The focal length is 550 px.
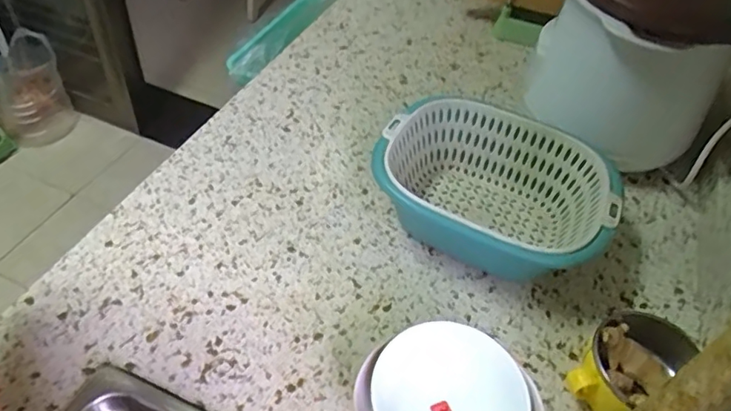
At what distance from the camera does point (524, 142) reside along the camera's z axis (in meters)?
0.61

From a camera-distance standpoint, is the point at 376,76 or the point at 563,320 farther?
the point at 376,76

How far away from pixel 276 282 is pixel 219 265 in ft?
0.19

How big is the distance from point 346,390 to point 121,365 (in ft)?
0.62

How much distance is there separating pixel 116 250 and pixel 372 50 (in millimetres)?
466

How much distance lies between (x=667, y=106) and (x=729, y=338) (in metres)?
0.58

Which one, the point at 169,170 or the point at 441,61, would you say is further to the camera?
the point at 441,61

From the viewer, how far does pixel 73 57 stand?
1.80 metres

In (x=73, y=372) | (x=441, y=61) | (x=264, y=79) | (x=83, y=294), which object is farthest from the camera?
(x=441, y=61)

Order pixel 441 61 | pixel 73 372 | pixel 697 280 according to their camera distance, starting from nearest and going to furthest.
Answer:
pixel 73 372, pixel 697 280, pixel 441 61

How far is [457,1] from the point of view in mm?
934

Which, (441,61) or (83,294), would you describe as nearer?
(83,294)

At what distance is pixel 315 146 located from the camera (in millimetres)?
667

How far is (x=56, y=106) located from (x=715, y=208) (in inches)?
71.87

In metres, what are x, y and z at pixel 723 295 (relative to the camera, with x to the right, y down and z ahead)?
(0.344, 0.087, 0.528)

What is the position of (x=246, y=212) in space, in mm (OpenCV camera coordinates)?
(-126, 7, 583)

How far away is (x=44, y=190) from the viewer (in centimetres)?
158.5

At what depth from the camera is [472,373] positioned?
429 mm

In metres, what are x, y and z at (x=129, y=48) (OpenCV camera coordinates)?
(-0.682, -0.453, 1.587)

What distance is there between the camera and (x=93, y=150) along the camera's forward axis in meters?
1.69

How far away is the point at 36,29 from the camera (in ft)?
5.43

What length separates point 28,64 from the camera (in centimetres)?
164.9

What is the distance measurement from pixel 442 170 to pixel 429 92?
0.528 feet
